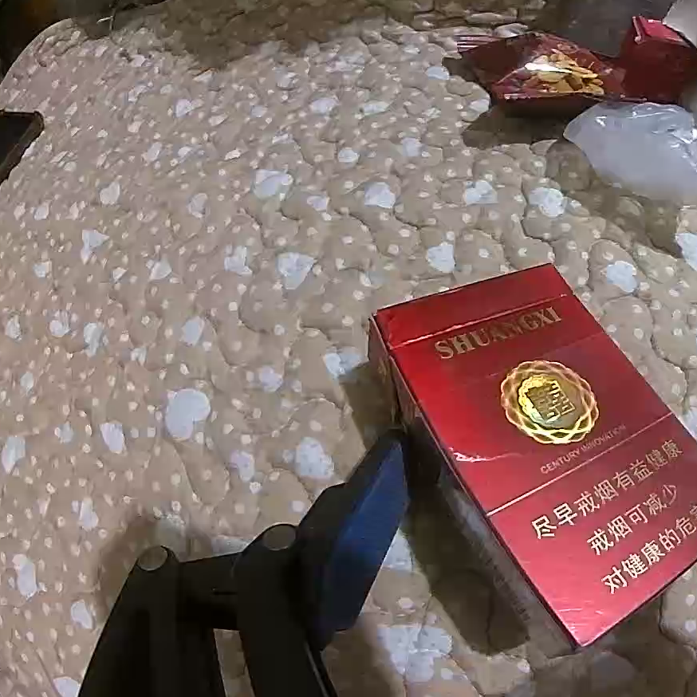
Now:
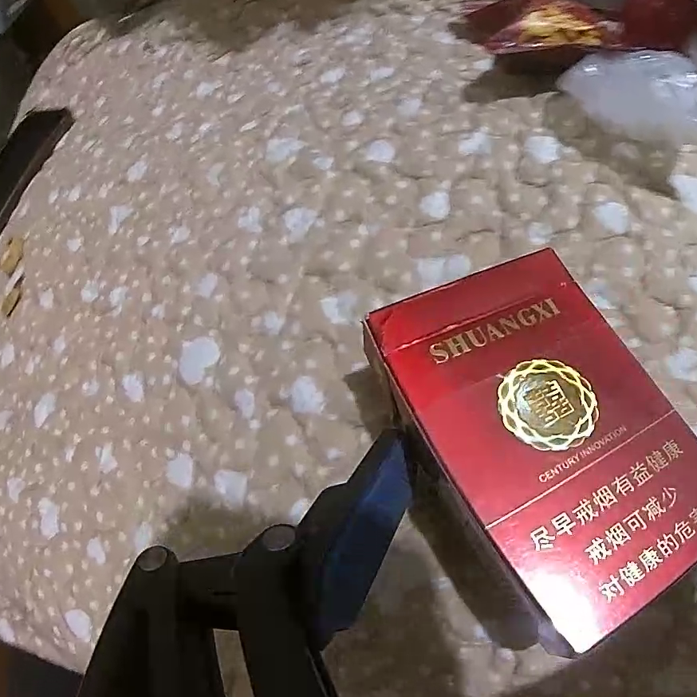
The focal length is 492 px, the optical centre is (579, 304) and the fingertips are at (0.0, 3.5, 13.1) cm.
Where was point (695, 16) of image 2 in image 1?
out of view
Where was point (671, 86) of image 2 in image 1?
[676, 141]
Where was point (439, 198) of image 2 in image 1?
[445, 250]
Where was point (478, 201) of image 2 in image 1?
[485, 255]
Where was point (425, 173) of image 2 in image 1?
[429, 222]
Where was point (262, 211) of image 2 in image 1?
[251, 252]
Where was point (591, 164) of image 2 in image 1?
[597, 220]
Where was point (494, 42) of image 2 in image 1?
[502, 85]
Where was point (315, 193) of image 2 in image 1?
[310, 236]
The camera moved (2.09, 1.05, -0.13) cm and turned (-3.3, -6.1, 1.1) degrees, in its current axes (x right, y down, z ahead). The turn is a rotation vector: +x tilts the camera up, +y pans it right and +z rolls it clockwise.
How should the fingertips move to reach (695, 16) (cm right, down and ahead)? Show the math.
Same point in image 1: out of view, so can't triangulate
Depth by eye ≈ 19.3 cm
Right of the camera ≈ 5.3 cm
Down from the camera ≈ -13.2 cm
Offset = (right, down, depth) − fingertips = (5.3, -13.2, 19.3) − (0.0, 3.5, 13.1) = (5.3, -16.7, 6.2) cm
Between the fingers? no
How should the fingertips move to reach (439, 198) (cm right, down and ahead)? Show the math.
Same point in image 1: (445, 250)
Lens distortion: small
With the camera's turn undone = (445, 250) rotated by (3.3, 6.1, -1.1) degrees = (498, 225)
Disparity in x = 498 − 439 = 59 px
Pixels from centre = 498 − 579 = -81 px
Depth = (focal length × move right − pixels from centre × move ahead) / disparity = (492 × 2.09 − (-81) × (-0.13)) / 59 = (1028.28 − 10.53) / 59 = 1017.75 / 59 = 17.2 cm
Right of the camera ≈ -5.1 cm
Down from the camera ≈ -3.9 cm
Offset = (right, down, depth) − fingertips = (-5.1, -3.9, 17.2) − (0.0, 3.5, 13.1) = (-5.1, -7.4, 4.1) cm
Between the fingers? no
